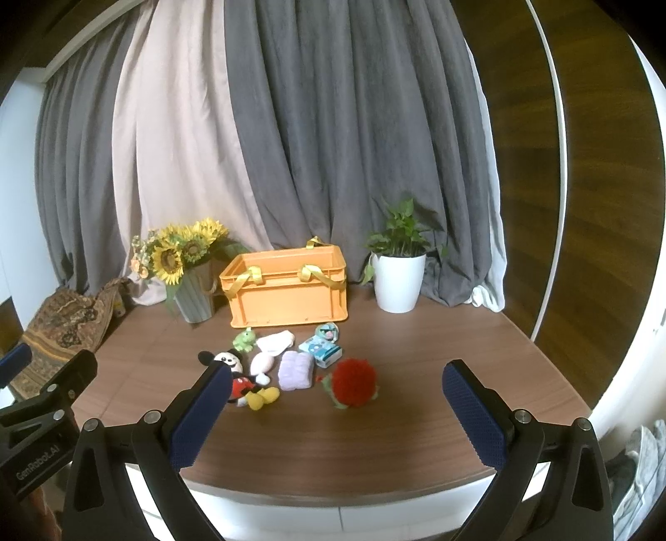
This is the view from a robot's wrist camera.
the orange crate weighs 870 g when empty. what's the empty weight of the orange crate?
the orange crate weighs 870 g when it's empty.

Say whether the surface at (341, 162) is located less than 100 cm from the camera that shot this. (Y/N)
Y.

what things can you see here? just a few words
orange crate, sunflowers, potted plant, soft toys, curtains, gripper jaws

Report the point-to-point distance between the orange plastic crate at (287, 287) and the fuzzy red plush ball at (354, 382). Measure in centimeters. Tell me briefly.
Best guess: 27.8 cm.

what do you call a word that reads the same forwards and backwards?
a word like that is called a palindrome.

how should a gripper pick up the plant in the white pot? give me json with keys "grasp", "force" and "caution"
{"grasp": "hold the sides of the white pot, not the leaves", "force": "firm but gentle", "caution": "keep it upright so nothing spills"}

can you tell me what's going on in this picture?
a wooden surface in front of grey and beige curtains holds an orange crate, a vase of sunflowers, a potted plant and a small pile of soft toys and other bits, with dark gripper jaws in the foreground.

